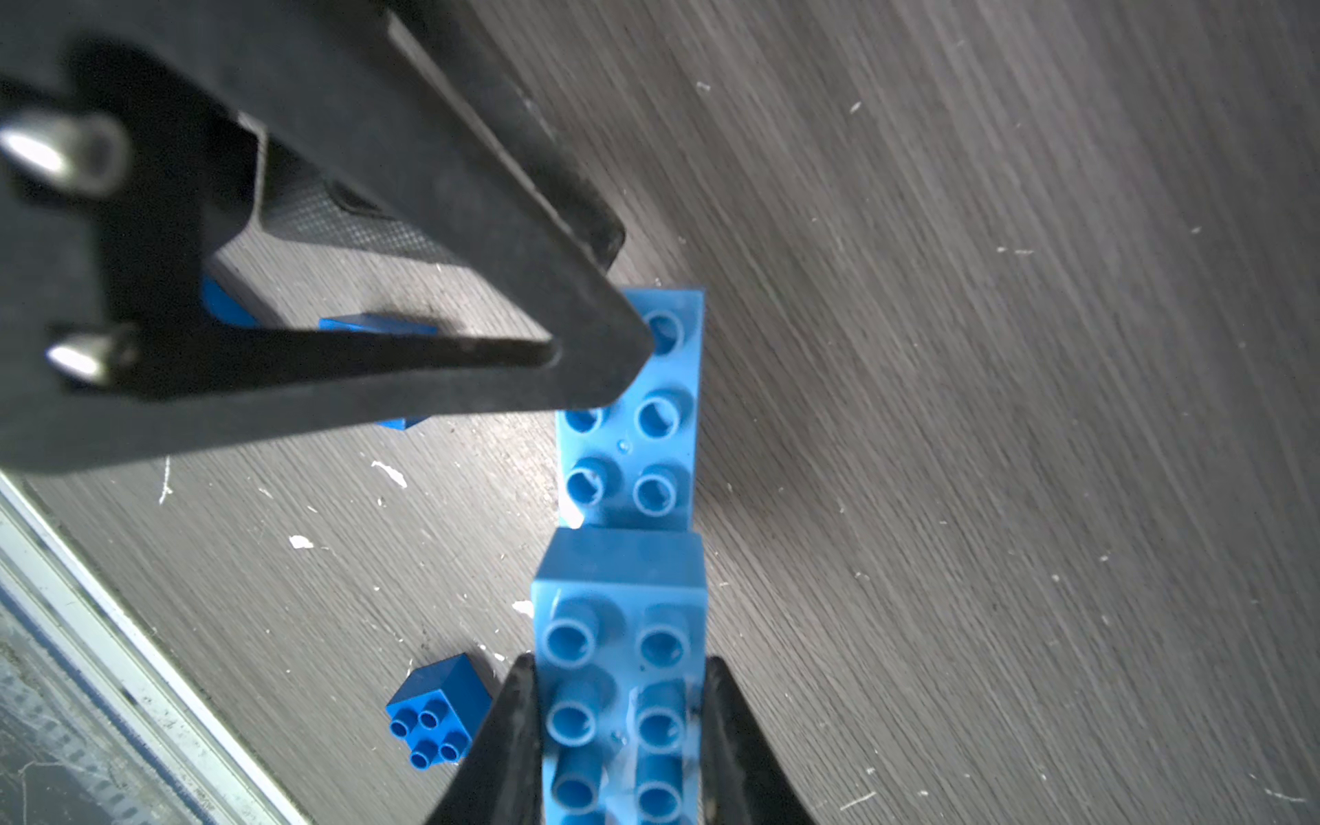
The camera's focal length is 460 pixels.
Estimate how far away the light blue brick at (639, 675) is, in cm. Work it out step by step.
True size ≈ 3.0 cm
Edges: (537, 675), (703, 675)
Size in pixels = 703 - 537 = 166 px
Distance from the camera = focal length * true size / size in pixels = 460 * 3.0 / 166 = 8.3 cm
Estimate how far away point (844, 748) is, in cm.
18.0
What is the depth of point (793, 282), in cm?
14.2
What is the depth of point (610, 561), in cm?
8.4
